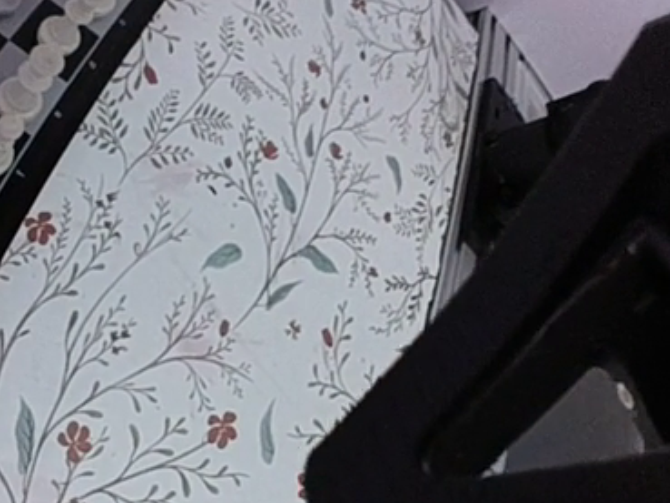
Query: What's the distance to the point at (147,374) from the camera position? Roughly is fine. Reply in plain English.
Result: The image puts the point at (147,374) at a depth of 25 cm.
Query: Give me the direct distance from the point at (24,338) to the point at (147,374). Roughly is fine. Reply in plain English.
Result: The distance from the point at (24,338) to the point at (147,374) is 6 cm.
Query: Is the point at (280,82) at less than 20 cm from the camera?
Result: No
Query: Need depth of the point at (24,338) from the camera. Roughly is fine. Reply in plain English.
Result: The z-distance from the camera to the point at (24,338) is 22 cm.
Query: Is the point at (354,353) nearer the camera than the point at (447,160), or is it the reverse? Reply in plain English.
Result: For the point at (354,353) versus the point at (447,160), closer to the camera is the point at (354,353).
